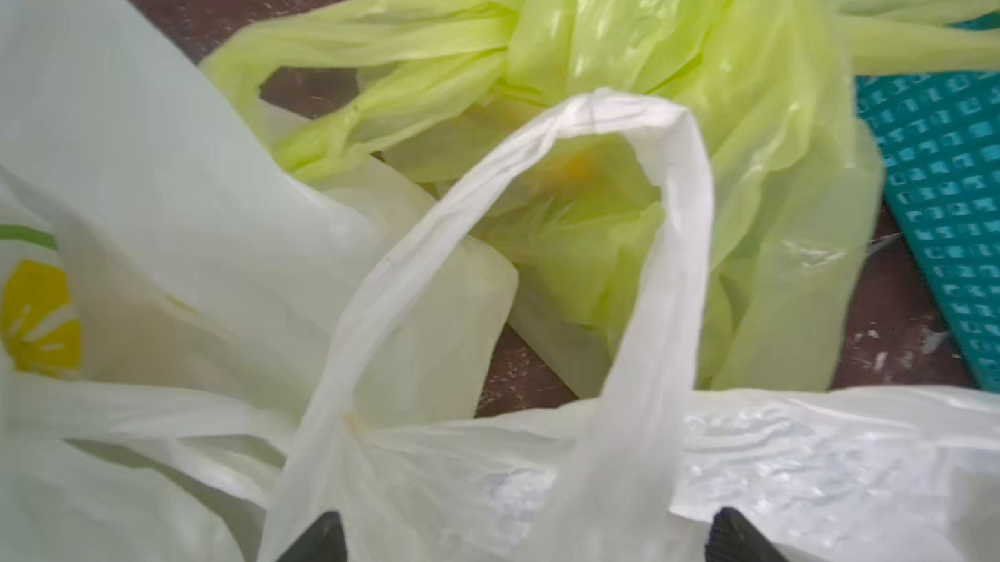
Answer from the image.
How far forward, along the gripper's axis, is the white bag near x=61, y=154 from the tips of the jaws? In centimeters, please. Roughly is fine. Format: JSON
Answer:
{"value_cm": 4}
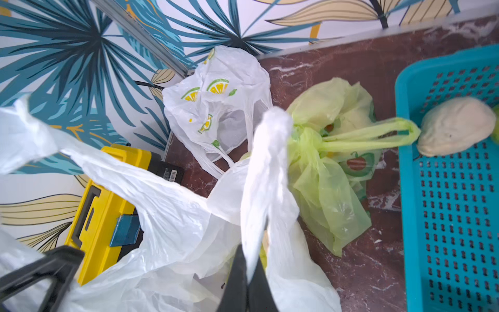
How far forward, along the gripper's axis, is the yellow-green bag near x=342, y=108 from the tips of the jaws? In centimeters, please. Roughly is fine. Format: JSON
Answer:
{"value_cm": 24}
